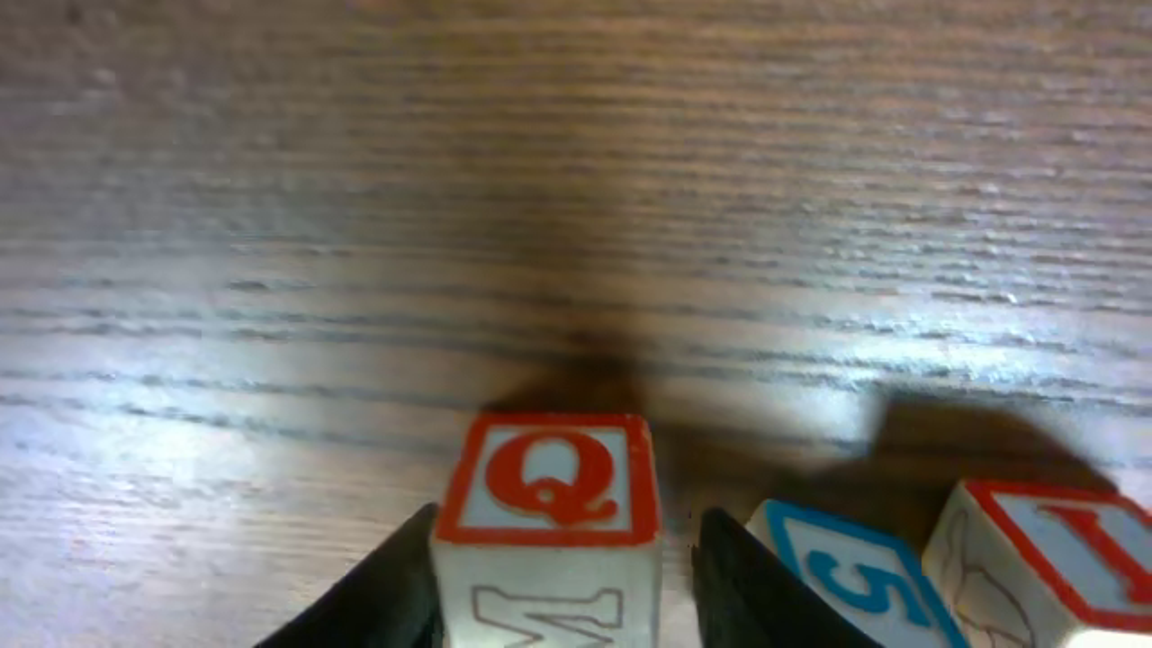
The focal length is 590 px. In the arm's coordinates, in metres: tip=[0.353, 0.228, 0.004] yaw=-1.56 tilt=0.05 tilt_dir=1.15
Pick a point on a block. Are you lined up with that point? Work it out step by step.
Block: at (544, 476)
Where the gripper would land: (573, 488)
Offset right in the picture ≈ -0.003 m
Offset up in the picture ≈ 0.019 m
Picture right, in the arm's axes = (cos(yaw), sin(yaw)) = (cos(-1.56), sin(-1.56)) = (0.011, -1.000)
Picture up, in the arm's axes = (-sin(yaw), cos(yaw)) = (1.000, 0.011)
Move = offset right * picture right + offset up * picture up = -0.003 * (0.011, -1.000) + 0.019 * (1.000, 0.011) = (0.019, 0.003) m
Target = tip + move = (0.353, 0.228) + (0.019, 0.003) = (0.372, 0.231) m
Length of the move = sqrt(0.019^2 + 0.003^2) = 0.019 m
Lined up (within 0.02 m)? 0.019 < 0.02, so yes
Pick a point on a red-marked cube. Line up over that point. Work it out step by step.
Red-marked cube: at (1062, 548)
Where the gripper would land: (573, 488)
Offset right in the picture ≈ 0.074 m
Offset up in the picture ≈ 0.004 m
Picture right, in the arm's axes = (cos(yaw), sin(yaw)) = (cos(-1.56), sin(-1.56)) = (0.011, -1.000)
Picture up, in the arm's axes = (-sin(yaw), cos(yaw)) = (1.000, 0.011)
Move = offset right * picture right + offset up * picture up = 0.074 * (0.011, -1.000) + 0.004 * (1.000, 0.011) = (0.005, -0.074) m
Target = tip + move = (0.353, 0.228) + (0.005, -0.074) = (0.358, 0.154) m
Length of the move = sqrt(0.005^2 + (-0.074)^2) = 0.074 m
Lined up before moving (within 0.02 m)? 0.074 >= 0.02, so no
